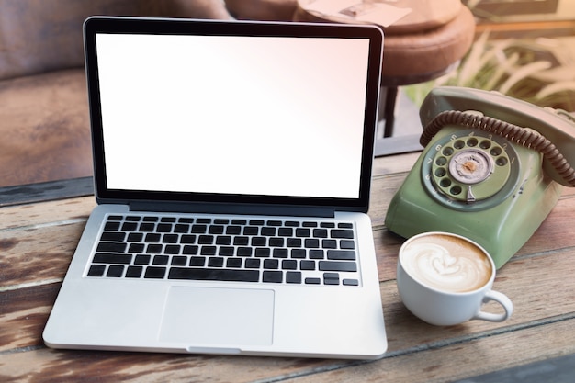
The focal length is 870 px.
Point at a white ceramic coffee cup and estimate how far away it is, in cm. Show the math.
Location: (441, 277)
Endpoints: (400, 253), (511, 313)
Size in the image = sqrt((511 - 400)^2 + (313 - 253)^2) = 126 px
Physical size: about 12.2 cm
Distance from the camera = focal length * physical size / size in the image = 870 * 12.2 / 126 = 84.2 cm
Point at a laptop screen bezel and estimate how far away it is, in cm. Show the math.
Location: (230, 30)
Endpoints: (89, 96), (376, 116)
Size in the image = sqrt((376 - 89)^2 + (116 - 96)^2) = 288 px
Physical size: about 30.0 cm
Distance from the camera = focal length * physical size / size in the image = 870 * 30.0 / 288 = 90.6 cm
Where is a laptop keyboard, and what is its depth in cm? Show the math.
Location: (227, 250)
Endpoints: (96, 248), (355, 253)
Size in the image = sqrt((355 - 96)^2 + (253 - 248)^2) = 259 px
Physical size: about 27.4 cm
Distance from the camera = focal length * physical size / size in the image = 870 * 27.4 / 259 = 92.0 cm
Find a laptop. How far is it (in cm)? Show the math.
Location: (228, 190)
Endpoints: (203, 353), (253, 22)
Size in the image = sqrt((253 - 203)^2 + (353 - 22)^2) = 335 px
Physical size: about 35.5 cm
Distance from the camera = focal length * physical size / size in the image = 870 * 35.5 / 335 = 92.2 cm
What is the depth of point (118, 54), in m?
0.915
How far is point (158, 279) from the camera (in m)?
0.888
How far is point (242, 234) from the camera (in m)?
0.943
